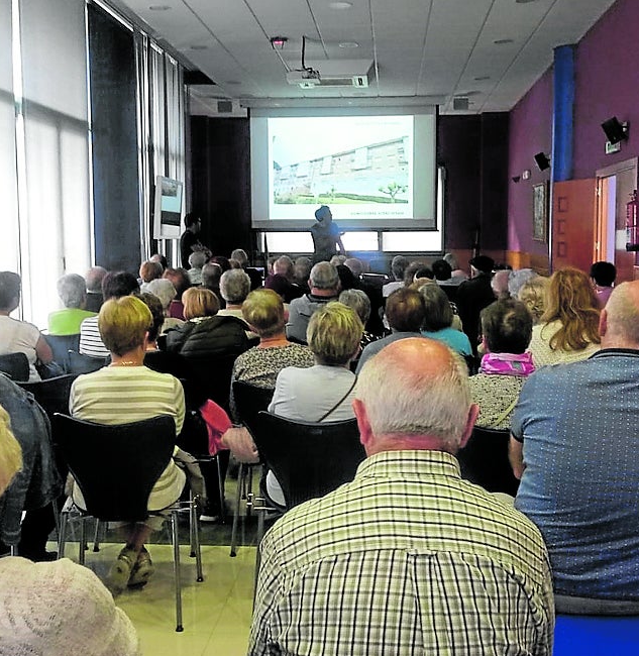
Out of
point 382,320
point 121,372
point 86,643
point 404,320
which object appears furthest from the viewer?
point 382,320

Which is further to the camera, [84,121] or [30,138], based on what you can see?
[84,121]

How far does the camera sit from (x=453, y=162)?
1625 centimetres

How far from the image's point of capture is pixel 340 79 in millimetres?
10816

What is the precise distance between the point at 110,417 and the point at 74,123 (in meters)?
5.91

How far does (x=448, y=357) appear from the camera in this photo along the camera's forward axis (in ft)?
5.30

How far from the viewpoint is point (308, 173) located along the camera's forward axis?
42.7 ft

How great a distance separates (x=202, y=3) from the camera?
835cm

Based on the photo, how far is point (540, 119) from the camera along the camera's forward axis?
1268cm

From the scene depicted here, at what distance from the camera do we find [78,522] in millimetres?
4077

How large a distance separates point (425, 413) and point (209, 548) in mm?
2738

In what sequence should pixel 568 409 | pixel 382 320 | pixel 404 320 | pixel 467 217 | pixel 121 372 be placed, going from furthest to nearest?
pixel 467 217
pixel 382 320
pixel 404 320
pixel 121 372
pixel 568 409

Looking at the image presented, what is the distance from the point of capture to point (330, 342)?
10.6ft

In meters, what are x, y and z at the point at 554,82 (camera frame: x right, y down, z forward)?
(2.85, -2.98, 10.54)

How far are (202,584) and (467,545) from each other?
2.48 m

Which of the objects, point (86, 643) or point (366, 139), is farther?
point (366, 139)

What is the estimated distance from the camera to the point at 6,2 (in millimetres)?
6748

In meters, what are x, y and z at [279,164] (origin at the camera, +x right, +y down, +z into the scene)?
(-0.61, -2.48, 13.04)

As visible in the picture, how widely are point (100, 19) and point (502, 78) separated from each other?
6161 mm

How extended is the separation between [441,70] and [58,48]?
569cm

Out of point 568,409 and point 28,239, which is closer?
point 568,409

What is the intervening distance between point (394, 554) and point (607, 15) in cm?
857

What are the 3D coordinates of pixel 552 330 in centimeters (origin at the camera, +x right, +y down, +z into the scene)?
(102, 1, 379)
